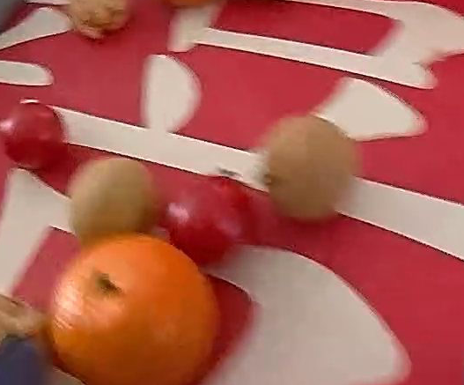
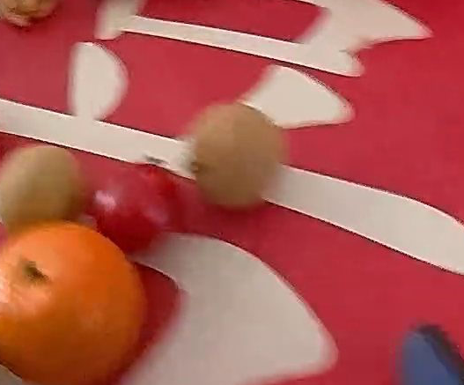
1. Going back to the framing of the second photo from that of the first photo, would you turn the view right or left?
right
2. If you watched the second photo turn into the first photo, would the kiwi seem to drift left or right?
right
